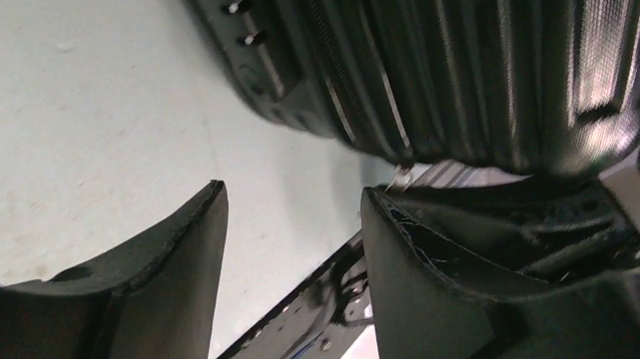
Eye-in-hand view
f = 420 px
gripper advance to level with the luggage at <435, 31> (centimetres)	5.1
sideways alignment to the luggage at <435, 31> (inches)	2.1 to the right
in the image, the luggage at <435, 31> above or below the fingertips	above
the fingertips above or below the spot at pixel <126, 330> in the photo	above
